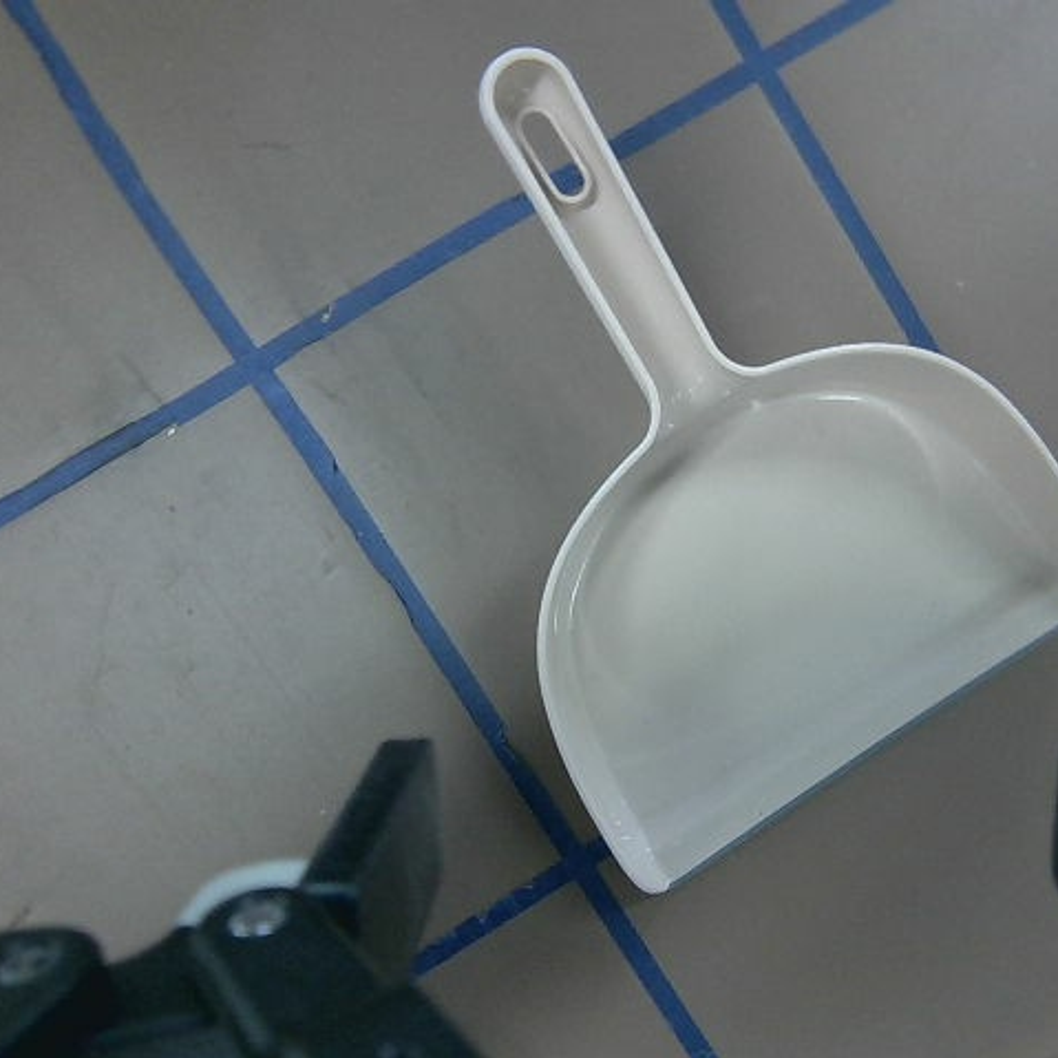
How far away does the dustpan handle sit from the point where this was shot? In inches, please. 16.7
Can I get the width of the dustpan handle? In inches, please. 1.4
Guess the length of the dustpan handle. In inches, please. 6.4
